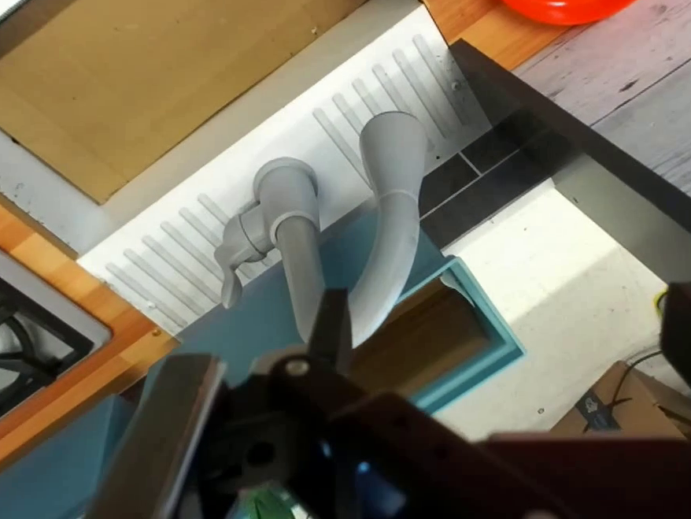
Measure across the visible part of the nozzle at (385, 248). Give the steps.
Actual size ~ 10.7 cm
Edges: (379, 326), (396, 113)
Apparent size = sqrt((396 - 379)**2 + (326 - 113)**2) = 214 px
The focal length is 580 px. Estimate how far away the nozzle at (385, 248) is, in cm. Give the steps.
Depth = focal length * actual size / apparent size = 580 * 10.7 / 214 = 29.0 cm
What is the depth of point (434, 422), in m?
0.091
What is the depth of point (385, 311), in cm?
26.5
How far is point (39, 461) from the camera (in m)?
0.435
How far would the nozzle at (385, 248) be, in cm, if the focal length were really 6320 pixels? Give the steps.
Depth = focal length * actual size / apparent size = 6320 * 10.7 / 214 = 316.0 cm
